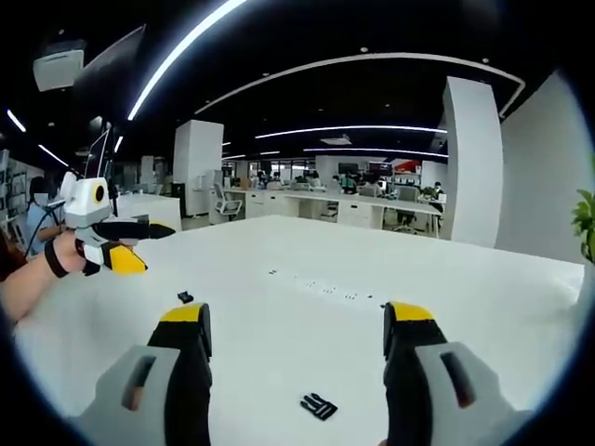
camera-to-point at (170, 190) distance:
14 feet
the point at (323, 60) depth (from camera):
7 feet
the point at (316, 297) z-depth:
1 foot
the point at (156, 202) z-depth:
5 feet
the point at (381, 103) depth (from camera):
10 feet
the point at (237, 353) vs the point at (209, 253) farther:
the point at (209, 253)
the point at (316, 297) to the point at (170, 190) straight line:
18 feet
